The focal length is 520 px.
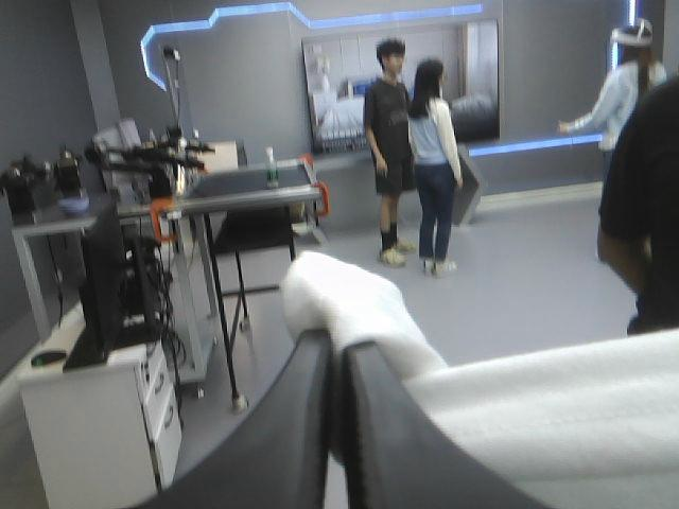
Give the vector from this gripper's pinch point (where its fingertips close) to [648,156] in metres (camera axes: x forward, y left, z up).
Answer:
(0.658, -0.458, 0.137)

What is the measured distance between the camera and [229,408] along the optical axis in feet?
8.562

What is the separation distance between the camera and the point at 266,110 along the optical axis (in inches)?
164.75

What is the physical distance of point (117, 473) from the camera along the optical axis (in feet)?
6.515

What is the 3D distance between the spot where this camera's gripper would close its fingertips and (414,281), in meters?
3.523

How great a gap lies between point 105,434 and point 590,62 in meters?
4.232

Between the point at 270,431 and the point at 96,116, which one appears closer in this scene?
the point at 270,431

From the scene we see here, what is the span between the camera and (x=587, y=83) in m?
4.269

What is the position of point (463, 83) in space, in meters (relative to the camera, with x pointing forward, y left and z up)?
(4.215, -1.023, 1.165)

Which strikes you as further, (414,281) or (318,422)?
(414,281)

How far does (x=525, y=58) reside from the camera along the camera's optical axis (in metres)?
4.205

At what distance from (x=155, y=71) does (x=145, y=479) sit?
10.256 feet

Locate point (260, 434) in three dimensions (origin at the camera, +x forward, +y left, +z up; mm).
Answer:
(76, 11, -30)

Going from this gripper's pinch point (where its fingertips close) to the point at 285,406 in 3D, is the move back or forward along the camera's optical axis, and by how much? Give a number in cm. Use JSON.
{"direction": "back", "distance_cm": 3.6}

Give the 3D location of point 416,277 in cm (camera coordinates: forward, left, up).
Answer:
(363.7, -56.3, -34.0)

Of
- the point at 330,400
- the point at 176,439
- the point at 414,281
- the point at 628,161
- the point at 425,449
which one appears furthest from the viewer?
the point at 414,281

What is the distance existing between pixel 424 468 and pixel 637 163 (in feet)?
2.863

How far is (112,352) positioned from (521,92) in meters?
3.625

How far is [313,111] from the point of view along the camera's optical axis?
4167 mm

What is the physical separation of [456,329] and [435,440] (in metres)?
2.944

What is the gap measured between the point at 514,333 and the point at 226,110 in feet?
8.938

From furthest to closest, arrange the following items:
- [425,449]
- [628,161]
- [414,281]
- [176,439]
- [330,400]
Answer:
[414,281] → [176,439] → [628,161] → [330,400] → [425,449]

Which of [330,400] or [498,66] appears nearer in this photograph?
[330,400]

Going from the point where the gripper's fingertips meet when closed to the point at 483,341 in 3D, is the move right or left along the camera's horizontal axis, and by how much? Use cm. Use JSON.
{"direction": "right", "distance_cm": 76.8}

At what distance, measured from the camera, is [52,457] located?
1.906 metres

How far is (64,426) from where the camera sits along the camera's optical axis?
1.884 meters

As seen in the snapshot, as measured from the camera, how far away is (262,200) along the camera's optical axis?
2220mm
